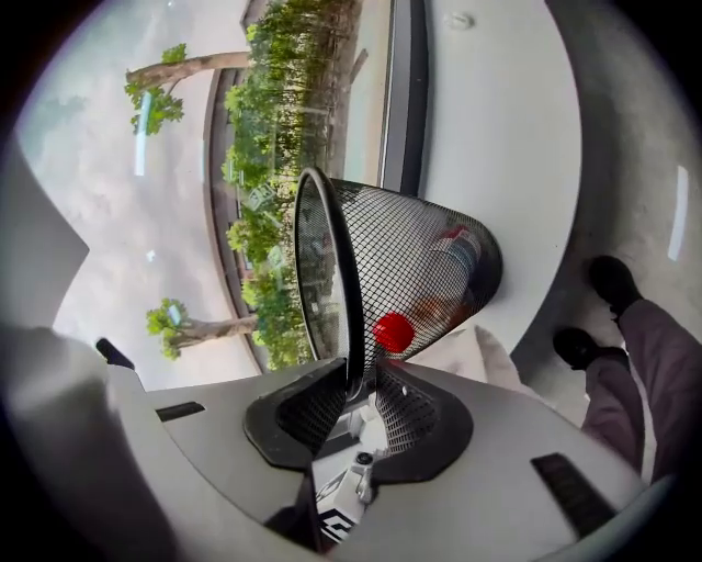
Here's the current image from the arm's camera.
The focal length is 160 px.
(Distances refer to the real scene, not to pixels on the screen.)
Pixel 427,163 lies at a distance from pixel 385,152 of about 11 centimetres.
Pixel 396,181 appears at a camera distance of 34 centimetres.
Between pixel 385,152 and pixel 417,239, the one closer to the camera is pixel 417,239.
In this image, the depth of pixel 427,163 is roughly 32 centimetres.
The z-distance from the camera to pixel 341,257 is 10 centimetres.
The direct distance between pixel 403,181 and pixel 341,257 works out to 33 centimetres.
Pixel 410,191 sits 35 centimetres from the camera.
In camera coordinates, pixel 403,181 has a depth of 34 centimetres.
